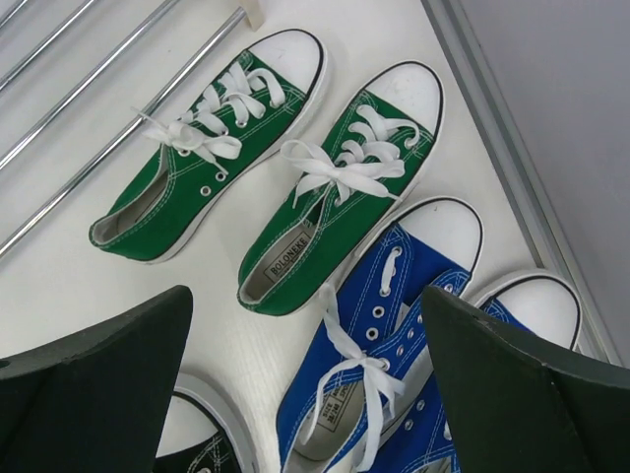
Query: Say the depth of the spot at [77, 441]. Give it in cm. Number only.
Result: 7.6
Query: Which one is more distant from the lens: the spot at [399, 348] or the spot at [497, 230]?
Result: spot at [497, 230]
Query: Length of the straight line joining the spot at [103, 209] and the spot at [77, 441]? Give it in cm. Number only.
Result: 33.0
